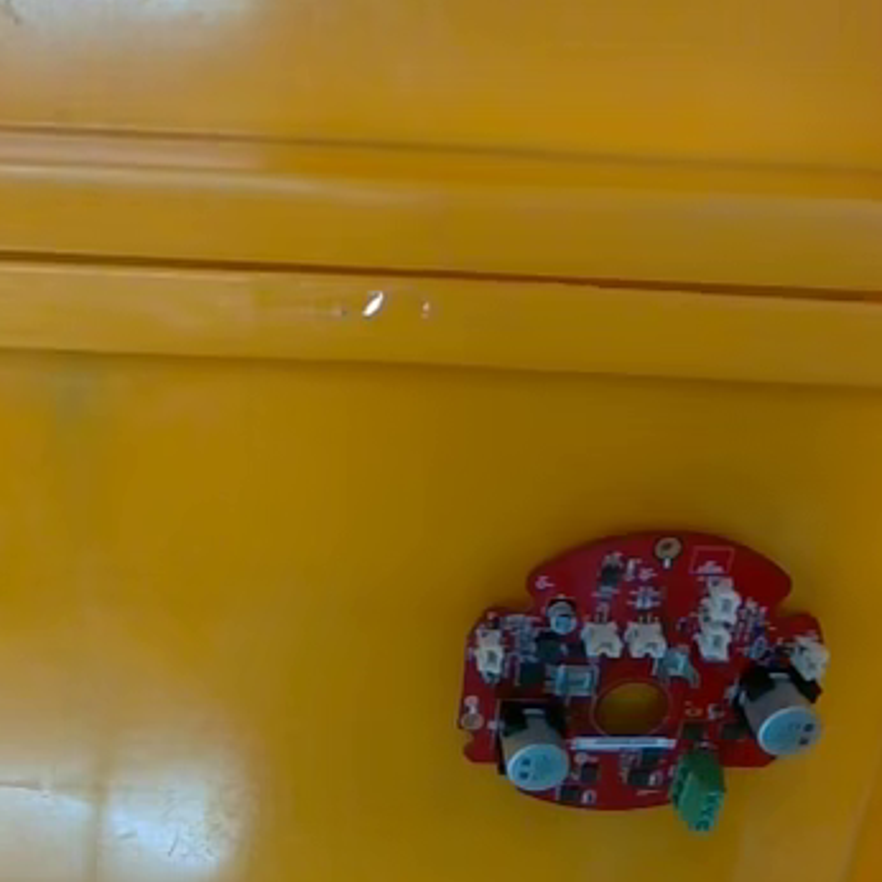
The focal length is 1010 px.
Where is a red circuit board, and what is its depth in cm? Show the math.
Location: (684, 618)
Edge pixels: (463, 702), (822, 637)
Size in the image = √((822 − 463)² + (702 − 637)²) = 365 px
Real size ≈ 9.2 cm
Distance = focal length × real size / size in the image = 1010 × 9.2 / 365 = 25.5 cm
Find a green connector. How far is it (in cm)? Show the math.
Location: (699, 781)
Edge pixels: (698, 750), (698, 829)
Size in the image = 829 − 750 = 79 px
Real size ≈ 2.1 cm
Distance = focal length × real size / size in the image = 1010 × 2.1 / 79 = 26.8 cm
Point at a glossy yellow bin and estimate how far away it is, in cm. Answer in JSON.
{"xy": [151, 284], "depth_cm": 17.3}
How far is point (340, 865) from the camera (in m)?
0.293
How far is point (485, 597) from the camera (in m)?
0.261
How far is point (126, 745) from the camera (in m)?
0.278
